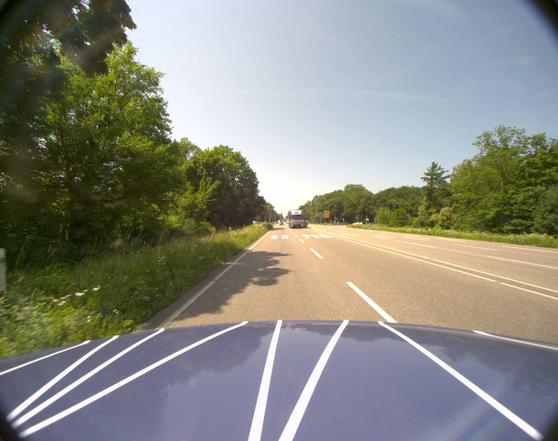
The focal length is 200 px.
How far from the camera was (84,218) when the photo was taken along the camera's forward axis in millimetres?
10976

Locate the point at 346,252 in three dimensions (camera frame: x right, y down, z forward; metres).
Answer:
(3.35, 1.52, 9.97)

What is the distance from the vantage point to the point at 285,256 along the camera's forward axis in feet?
30.0

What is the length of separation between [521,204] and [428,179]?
47366 mm

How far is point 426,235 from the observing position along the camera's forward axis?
2763cm

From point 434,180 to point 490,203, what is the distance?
41.9 metres

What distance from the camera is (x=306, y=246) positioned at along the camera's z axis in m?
12.6

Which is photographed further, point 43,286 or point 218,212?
point 218,212

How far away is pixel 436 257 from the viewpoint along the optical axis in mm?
9004

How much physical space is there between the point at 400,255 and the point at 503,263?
374 cm

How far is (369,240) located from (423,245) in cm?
373

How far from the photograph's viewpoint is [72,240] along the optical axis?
10232mm

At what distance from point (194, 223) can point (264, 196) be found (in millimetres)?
22672

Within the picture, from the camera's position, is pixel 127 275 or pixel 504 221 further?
pixel 504 221

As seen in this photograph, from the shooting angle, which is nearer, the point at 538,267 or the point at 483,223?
the point at 538,267

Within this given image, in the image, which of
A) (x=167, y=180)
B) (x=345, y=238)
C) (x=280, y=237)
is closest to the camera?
(x=167, y=180)

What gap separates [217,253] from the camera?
333 inches

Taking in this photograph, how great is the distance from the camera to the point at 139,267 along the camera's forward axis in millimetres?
5033

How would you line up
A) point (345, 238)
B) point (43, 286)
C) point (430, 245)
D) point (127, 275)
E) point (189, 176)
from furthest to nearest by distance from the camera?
point (189, 176)
point (345, 238)
point (430, 245)
point (127, 275)
point (43, 286)

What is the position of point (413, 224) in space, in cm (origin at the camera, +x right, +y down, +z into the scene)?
(4451, 62, 6556)

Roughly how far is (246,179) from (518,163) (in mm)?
39357

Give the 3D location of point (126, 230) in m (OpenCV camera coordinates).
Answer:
(-14.23, 0.74, 18.10)

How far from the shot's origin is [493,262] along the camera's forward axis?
8.13m
